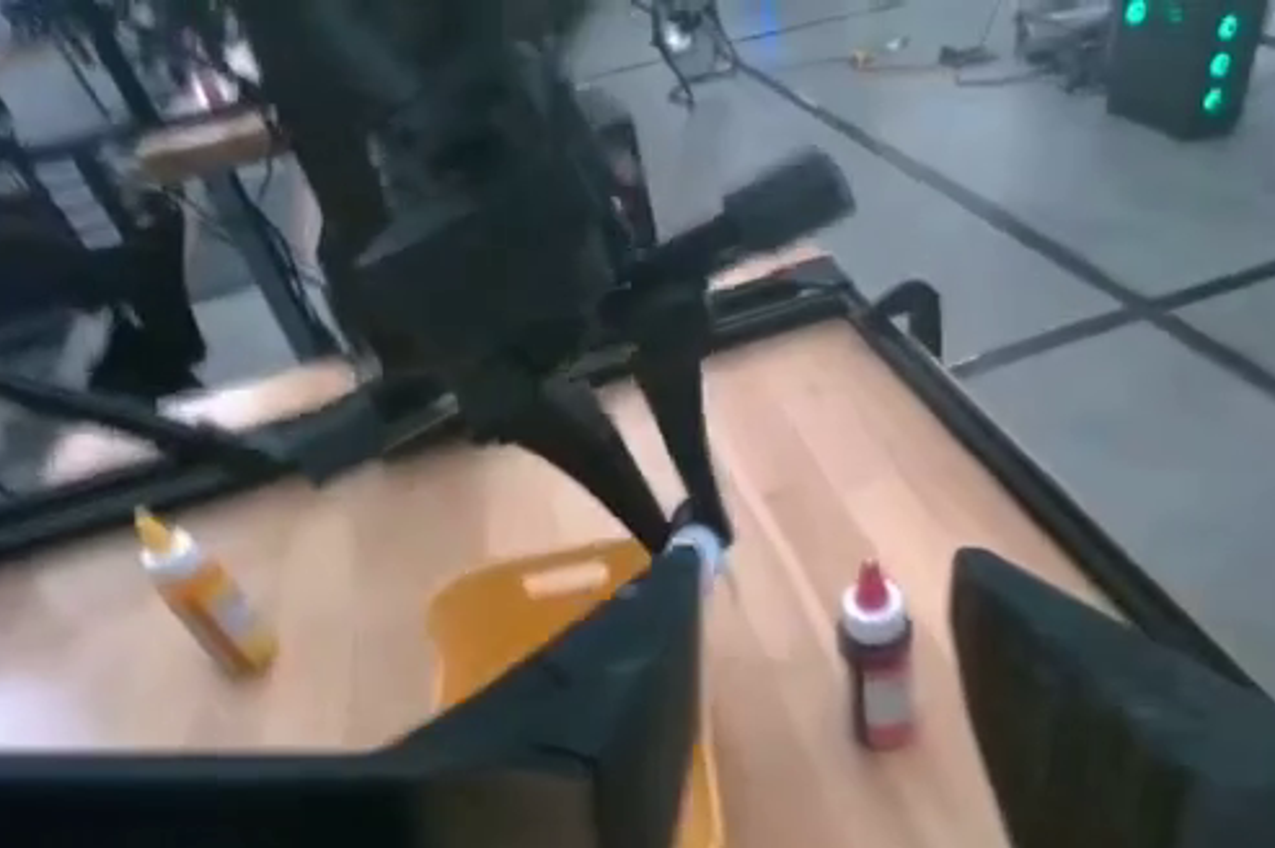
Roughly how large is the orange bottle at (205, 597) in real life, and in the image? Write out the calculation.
Physical span: about 12.0 cm
Edges: (135, 513), (264, 668)
Apparent span = sqrt((264 - 135)^2 + (668 - 513)^2) = 202 px
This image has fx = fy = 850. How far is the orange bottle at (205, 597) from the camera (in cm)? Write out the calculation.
Distance from the camera = focal length * physical span / apparent span = 850 * 12.0 / 202 = 50.5 cm
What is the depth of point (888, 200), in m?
3.095
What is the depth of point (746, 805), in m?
0.412
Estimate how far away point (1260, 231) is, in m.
2.480
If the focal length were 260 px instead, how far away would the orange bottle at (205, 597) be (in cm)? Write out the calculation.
Distance from the camera = focal length * physical span / apparent span = 260 * 12.0 / 202 = 15.4 cm
